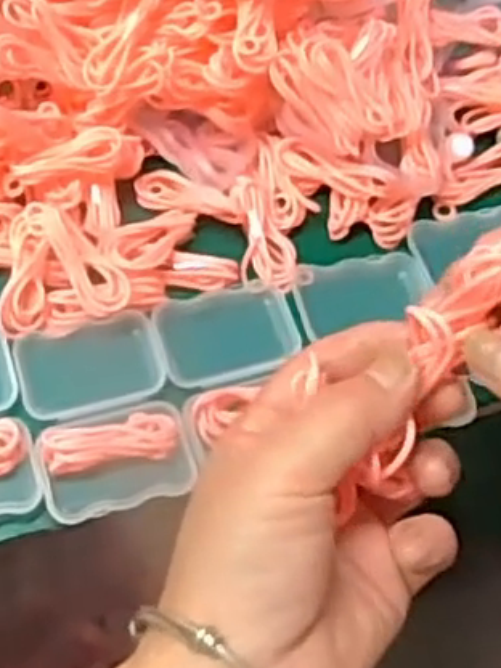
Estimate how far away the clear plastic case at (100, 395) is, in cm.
36.5
